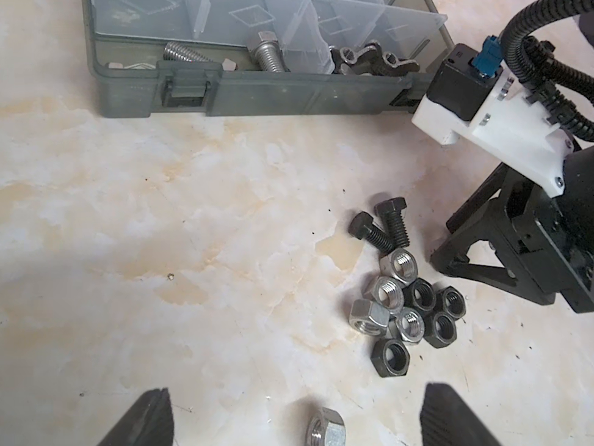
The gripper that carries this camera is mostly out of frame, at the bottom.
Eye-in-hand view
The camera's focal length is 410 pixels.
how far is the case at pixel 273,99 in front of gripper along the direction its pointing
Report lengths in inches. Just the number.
8.6
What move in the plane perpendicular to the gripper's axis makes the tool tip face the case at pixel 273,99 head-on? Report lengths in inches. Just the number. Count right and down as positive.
(-0.4, -0.3)
